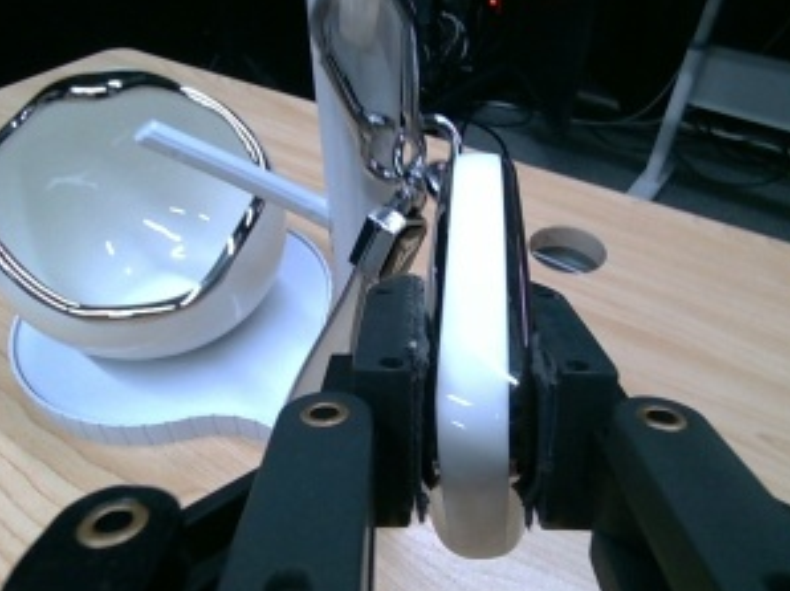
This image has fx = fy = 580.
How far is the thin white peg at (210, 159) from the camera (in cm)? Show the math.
Real span ~ 4.9 cm
Endpoints: (141, 128), (327, 212)
Span in pixels = sqrt((327 - 141)**2 + (212 - 128)**2) = 204 px
Distance from the camera = focal length * real span / span in pixels = 580 * 4.9 / 204 = 13.9 cm
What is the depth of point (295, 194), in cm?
15.3
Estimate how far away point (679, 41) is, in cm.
167.4
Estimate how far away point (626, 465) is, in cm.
6.8
